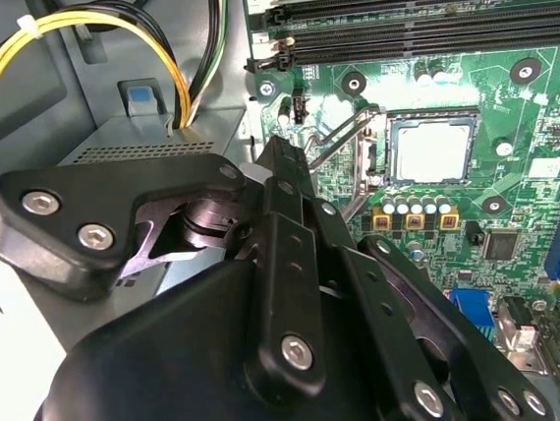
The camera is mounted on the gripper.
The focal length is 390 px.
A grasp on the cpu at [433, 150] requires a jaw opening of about 1.5 inches.
